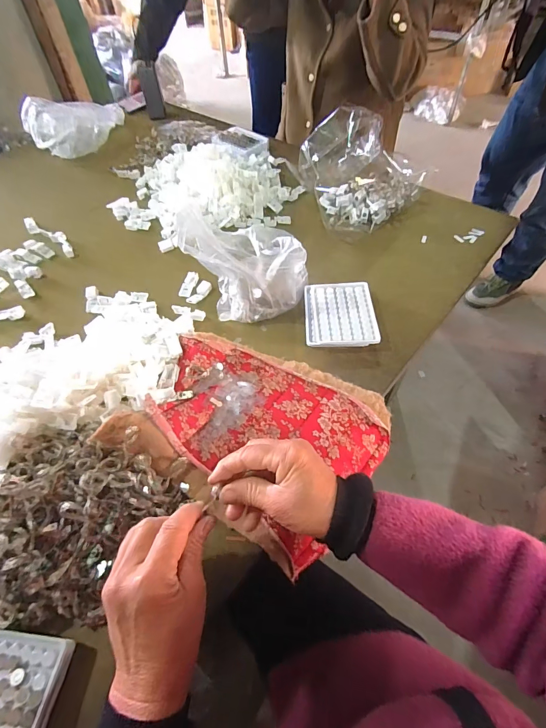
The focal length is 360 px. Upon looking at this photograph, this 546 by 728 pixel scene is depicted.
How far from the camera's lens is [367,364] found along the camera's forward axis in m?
0.526

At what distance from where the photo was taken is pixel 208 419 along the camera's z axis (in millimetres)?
472

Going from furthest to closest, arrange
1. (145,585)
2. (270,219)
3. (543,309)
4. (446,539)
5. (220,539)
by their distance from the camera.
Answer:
1. (543,309)
2. (270,219)
3. (220,539)
4. (446,539)
5. (145,585)

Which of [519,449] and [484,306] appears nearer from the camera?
[519,449]

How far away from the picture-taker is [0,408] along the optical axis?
0.420 metres

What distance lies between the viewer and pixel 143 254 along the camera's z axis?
2.313ft

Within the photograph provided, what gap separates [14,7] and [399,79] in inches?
88.81

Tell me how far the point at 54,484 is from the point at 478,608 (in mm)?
404

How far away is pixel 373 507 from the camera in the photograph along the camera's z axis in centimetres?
30.3

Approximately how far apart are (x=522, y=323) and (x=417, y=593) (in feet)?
5.167

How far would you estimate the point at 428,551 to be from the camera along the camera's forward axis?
0.285 m

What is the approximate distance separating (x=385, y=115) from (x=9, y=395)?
1195mm

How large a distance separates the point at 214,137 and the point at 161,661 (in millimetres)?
1068

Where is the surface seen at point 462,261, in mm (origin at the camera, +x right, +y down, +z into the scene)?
(351, -189, 664)

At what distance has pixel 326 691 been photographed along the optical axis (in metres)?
0.416

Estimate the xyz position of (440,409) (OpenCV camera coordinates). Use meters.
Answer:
(0.586, 0.159, 1.252)

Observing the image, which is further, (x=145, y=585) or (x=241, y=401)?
(x=241, y=401)

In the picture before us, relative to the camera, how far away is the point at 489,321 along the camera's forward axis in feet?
4.682

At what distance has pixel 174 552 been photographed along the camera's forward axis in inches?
11.10

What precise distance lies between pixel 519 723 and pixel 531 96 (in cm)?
155.6

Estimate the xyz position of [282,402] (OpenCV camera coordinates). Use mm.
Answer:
(13, 52, 488)

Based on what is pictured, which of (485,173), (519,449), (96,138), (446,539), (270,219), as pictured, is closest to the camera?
(446,539)
